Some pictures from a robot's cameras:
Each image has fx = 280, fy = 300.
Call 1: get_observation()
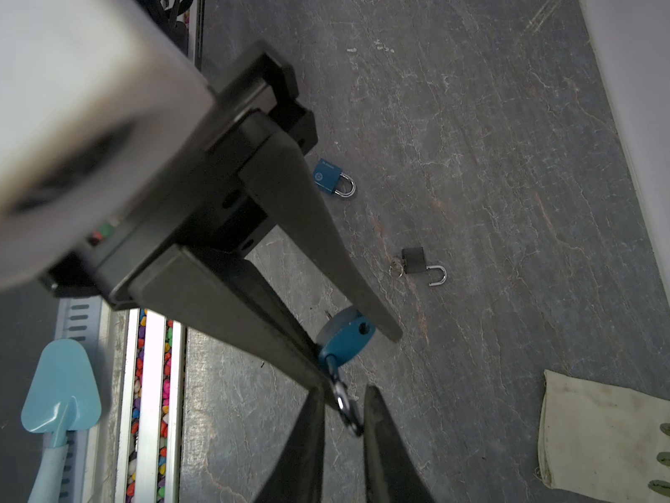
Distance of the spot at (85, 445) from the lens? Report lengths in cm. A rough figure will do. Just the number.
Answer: 31
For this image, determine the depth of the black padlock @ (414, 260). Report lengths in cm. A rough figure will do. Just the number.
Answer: 38
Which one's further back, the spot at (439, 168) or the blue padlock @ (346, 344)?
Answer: spot at (439, 168)
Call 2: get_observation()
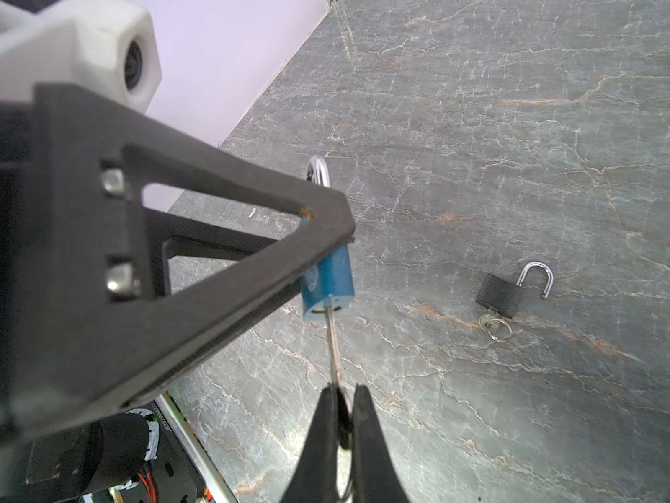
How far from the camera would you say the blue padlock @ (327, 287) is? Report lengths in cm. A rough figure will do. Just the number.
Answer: 10
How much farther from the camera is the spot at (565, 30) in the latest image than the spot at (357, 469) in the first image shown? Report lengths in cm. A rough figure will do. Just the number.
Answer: 29
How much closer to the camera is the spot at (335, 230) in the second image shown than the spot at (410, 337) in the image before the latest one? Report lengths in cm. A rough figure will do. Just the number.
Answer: 28
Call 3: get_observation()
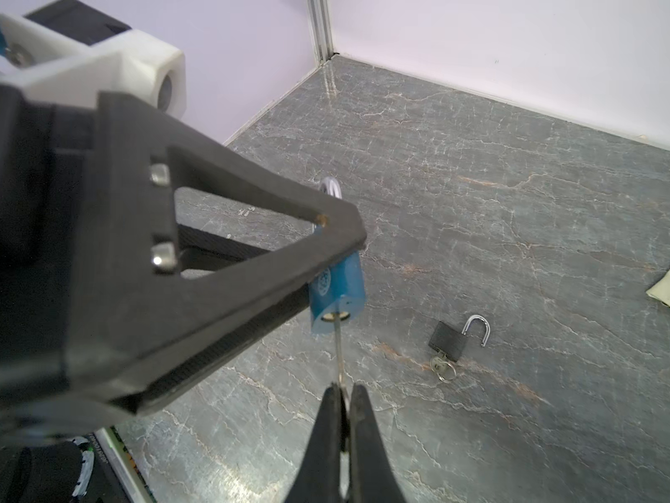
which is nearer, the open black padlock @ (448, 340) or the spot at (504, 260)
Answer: open black padlock @ (448, 340)
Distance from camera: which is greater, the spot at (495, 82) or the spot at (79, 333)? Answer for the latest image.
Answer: spot at (495, 82)
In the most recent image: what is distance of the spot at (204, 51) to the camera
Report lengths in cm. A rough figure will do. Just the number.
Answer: 48
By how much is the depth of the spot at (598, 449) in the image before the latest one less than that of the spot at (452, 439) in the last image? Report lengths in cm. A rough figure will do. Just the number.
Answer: 6
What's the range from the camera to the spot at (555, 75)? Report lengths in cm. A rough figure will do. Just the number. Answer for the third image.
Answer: 44
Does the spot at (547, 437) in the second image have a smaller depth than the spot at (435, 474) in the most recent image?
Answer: Yes
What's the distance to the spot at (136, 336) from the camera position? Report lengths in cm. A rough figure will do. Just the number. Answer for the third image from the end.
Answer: 34
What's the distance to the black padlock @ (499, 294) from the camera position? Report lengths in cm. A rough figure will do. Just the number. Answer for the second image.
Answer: 26
